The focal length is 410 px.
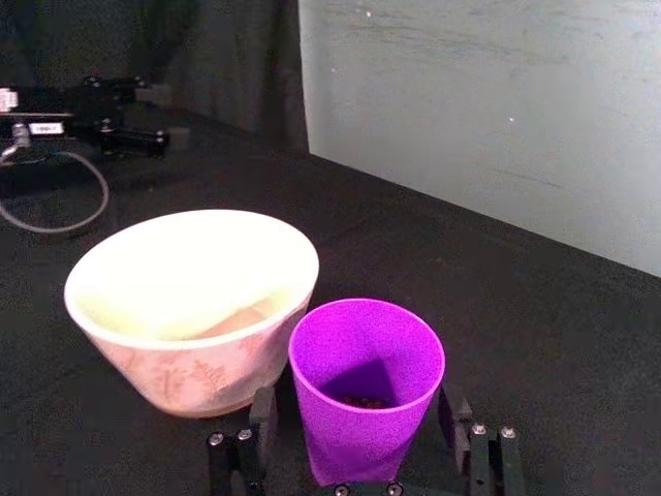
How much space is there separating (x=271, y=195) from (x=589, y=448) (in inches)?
15.13

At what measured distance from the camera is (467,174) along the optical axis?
2.516 feet

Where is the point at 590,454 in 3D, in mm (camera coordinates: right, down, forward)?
(148, 117, 230)

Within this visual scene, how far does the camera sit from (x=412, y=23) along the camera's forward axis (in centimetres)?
73.1

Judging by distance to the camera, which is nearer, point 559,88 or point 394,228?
point 394,228

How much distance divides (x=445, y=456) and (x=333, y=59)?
0.842 m

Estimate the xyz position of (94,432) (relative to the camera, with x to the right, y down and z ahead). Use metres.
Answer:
(-0.130, 0.102, 0.223)

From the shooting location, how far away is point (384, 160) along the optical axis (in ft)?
2.906

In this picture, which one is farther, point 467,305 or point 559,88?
point 559,88

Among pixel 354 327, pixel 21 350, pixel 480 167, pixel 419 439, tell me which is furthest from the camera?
pixel 480 167

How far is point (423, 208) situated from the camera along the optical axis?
465 millimetres

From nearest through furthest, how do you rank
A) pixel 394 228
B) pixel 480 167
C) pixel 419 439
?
pixel 419 439, pixel 394 228, pixel 480 167

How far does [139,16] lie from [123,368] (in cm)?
79.0

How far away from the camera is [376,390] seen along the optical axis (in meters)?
0.216

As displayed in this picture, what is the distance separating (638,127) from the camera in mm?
570

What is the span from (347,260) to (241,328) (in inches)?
5.28

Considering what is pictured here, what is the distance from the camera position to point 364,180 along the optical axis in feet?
1.735

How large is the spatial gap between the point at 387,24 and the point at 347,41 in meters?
0.104

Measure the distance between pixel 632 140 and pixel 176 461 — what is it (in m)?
0.688

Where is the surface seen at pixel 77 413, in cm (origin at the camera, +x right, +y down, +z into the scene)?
(-14.5, 9.5, 23.2)

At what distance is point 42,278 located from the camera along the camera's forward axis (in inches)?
13.39

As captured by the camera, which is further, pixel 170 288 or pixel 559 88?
pixel 559 88

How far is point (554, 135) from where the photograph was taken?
0.645 metres
